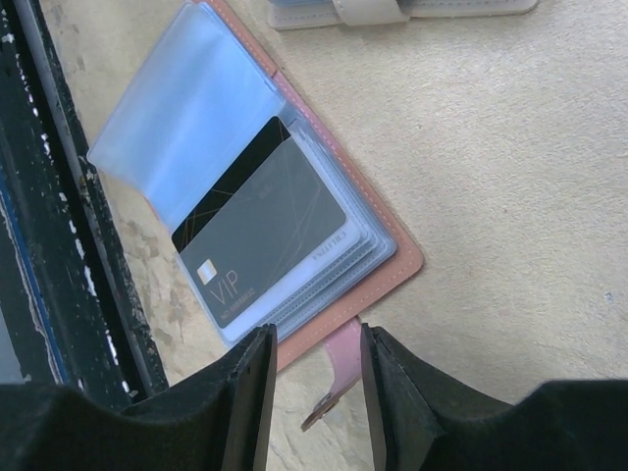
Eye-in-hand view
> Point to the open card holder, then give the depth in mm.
403,257, 165 millimeters
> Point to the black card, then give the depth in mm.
259,235, 182 millimeters
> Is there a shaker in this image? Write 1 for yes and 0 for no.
0
